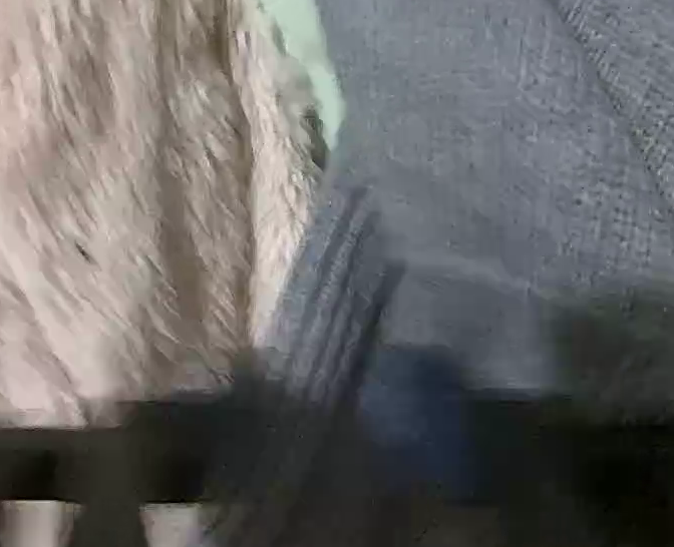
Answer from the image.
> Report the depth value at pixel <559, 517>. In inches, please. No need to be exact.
3 in.
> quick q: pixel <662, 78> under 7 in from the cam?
Yes.
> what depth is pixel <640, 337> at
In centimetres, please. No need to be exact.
11 cm.
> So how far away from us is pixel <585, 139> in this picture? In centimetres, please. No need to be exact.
11 cm.
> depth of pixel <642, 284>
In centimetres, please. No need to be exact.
11 cm.
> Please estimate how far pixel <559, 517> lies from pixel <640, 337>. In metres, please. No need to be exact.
0.05 m.
